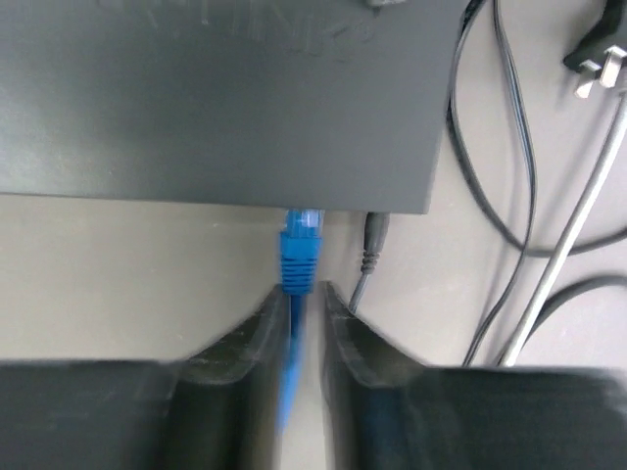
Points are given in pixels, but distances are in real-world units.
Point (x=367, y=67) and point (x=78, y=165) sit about eight centimetres from each other.
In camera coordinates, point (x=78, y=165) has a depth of nine centimetres.
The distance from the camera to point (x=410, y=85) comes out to twelve centimetres.
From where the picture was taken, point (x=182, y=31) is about nine centimetres away.
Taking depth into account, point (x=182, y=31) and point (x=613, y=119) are twenty-three centimetres apart.
